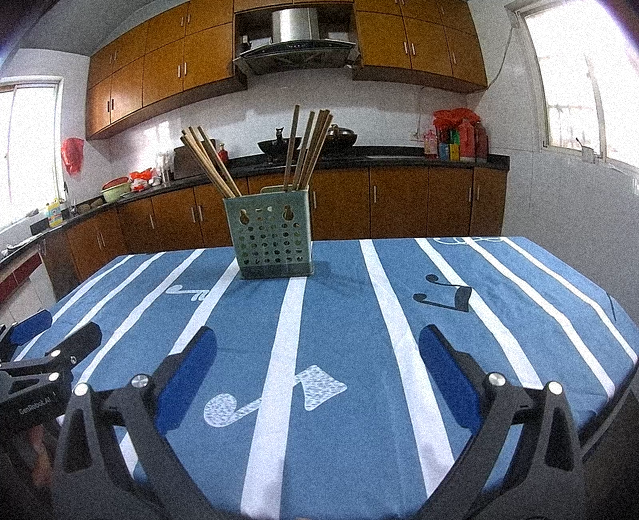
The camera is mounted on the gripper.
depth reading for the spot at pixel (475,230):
1.60 m
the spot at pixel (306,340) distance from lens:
0.27 m
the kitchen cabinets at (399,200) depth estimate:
1.51 m
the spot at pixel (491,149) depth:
1.53 m
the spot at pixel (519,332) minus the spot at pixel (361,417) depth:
0.05 m
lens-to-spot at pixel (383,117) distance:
1.77 m
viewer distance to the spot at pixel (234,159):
1.86 m
